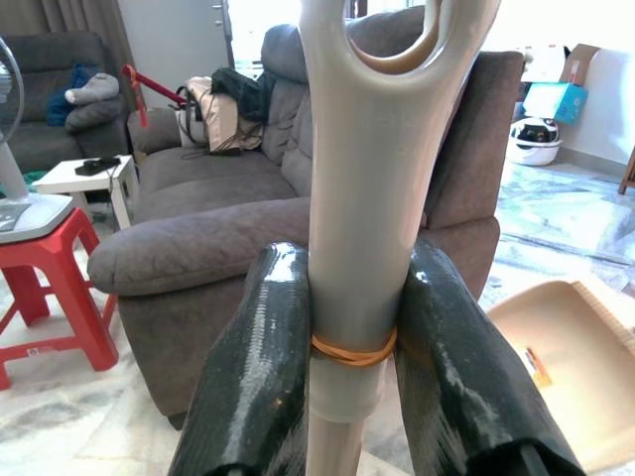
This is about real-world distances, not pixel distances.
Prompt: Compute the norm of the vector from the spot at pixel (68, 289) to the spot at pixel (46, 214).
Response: I'd say 199 mm.

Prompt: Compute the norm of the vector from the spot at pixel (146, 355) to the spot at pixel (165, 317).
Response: I'd say 99 mm.

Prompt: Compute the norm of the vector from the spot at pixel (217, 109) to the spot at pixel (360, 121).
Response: I'd say 1528 mm.

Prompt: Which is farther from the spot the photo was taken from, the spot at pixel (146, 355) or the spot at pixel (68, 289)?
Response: The spot at pixel (68, 289) is more distant.

